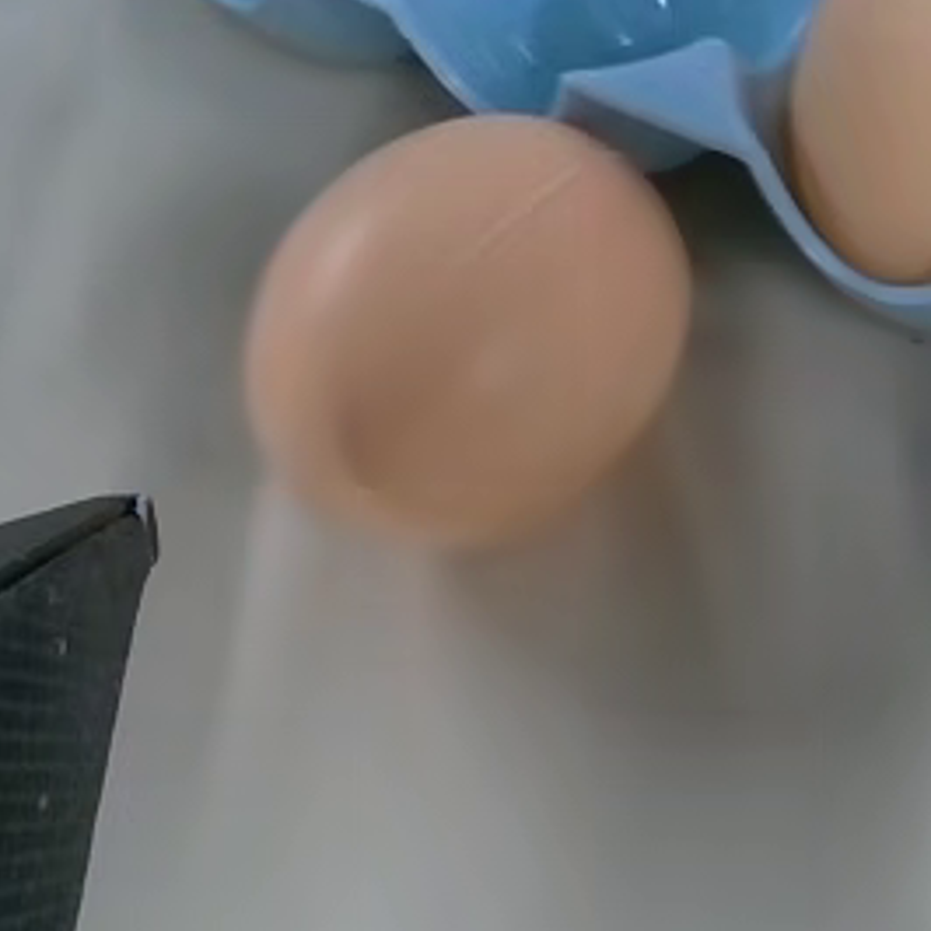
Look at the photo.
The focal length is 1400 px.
Give your best guess for how wide the loose egg at pixel (474, 327) is. No need to be exact. -> 49 millimeters
i need the depth for the loose egg at pixel (474, 327)
No need to be exact. -> 137 millimeters
